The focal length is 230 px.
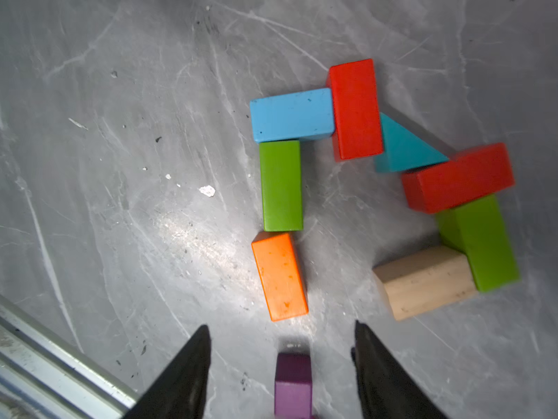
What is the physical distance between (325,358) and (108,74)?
0.966ft

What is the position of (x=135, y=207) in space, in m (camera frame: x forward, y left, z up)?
(0.201, 0.126, 0.002)

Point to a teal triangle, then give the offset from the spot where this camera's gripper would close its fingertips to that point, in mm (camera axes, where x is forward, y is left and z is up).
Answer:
(402,148), offset (65, -86, 87)

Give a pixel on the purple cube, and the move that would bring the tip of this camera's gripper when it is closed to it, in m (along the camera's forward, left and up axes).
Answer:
(293, 384), offset (0.086, -0.013, -0.076)

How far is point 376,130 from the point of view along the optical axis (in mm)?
159

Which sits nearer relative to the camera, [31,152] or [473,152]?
[473,152]

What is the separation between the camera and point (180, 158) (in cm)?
19.5

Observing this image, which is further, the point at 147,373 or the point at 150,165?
the point at 147,373

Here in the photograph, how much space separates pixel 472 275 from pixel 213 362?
0.219 meters

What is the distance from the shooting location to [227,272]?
0.205 metres

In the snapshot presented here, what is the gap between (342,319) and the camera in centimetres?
20.6

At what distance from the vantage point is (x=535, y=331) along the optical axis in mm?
201

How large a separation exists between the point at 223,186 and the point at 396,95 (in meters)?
0.153

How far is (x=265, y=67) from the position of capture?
185 millimetres

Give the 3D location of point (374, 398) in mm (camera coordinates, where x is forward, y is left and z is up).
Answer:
(76, -30, -56)

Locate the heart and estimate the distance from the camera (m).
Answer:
[354, 119], 0.159 m

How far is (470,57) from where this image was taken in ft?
0.590

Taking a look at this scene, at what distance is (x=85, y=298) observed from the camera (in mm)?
212

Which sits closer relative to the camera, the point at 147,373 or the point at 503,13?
the point at 503,13

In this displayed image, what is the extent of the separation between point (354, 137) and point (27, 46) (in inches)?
11.02

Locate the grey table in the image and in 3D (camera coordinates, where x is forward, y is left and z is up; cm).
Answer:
(111, 182), at (20.0, 14.7, 2.3)
